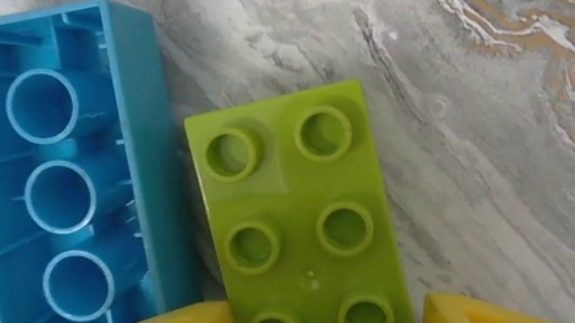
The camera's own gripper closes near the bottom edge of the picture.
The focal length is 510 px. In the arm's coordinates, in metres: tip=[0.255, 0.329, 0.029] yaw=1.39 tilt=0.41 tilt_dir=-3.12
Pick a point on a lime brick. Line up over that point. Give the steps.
Lime brick: at (288, 166)
Going straight down, the gripper lands at: (326, 320)
Offset right in the image ~ -0.005 m
Offset up in the image ~ 0.030 m
Image right, in the arm's axes = (cos(yaw), sin(yaw)) = (cos(1.39), sin(1.39)) = (0.180, 0.984)
Image up, in the arm's axes = (-sin(yaw), cos(yaw)) = (-0.984, 0.180)
Move = offset right * image right + offset up * image up = -0.005 * (0.180, 0.984) + 0.030 * (-0.984, 0.180) = (-0.030, 0.000) m
Target = tip + move = (0.255, 0.329) + (-0.030, 0.000) = (0.225, 0.329) m
Length of the move = sqrt((-0.030)**2 + 0.000**2) = 0.030 m
Lined up before moving (within 0.02 m)? 0.030 >= 0.02, so no
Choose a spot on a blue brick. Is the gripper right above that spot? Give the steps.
Blue brick: at (64, 127)
Going straight down, the gripper lands at: (326, 320)
Offset right in the image ~ -0.047 m
Offset up in the image ~ 0.036 m
Image right, in the arm's axes = (cos(yaw), sin(yaw)) = (cos(1.39), sin(1.39)) = (0.180, 0.984)
Image up, in the arm's axes = (-sin(yaw), cos(yaw)) = (-0.984, 0.180)
Move = offset right * image right + offset up * image up = -0.047 * (0.180, 0.984) + 0.036 * (-0.984, 0.180) = (-0.044, -0.040) m
Target = tip + move = (0.255, 0.329) + (-0.044, -0.040) = (0.211, 0.289) m
Length of the move = sqrt((-0.044)**2 + (-0.040)**2) = 0.059 m
Lined up (within 0.02 m)? 0.059 >= 0.02, so no
